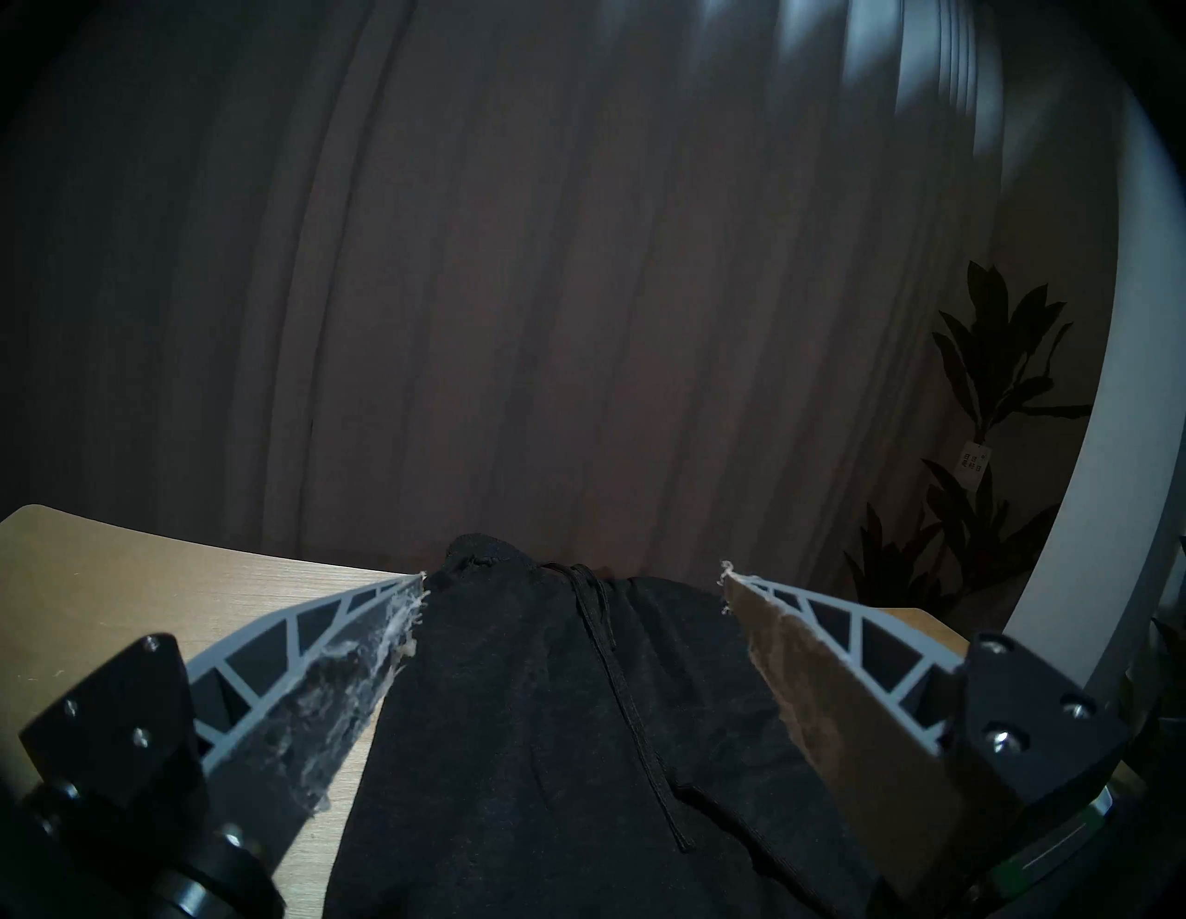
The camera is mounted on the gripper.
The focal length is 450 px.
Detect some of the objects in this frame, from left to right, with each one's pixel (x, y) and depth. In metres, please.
gray curtain: [627, 286]; 1.054 m
green potted plant: [987, 363]; 1.049 m

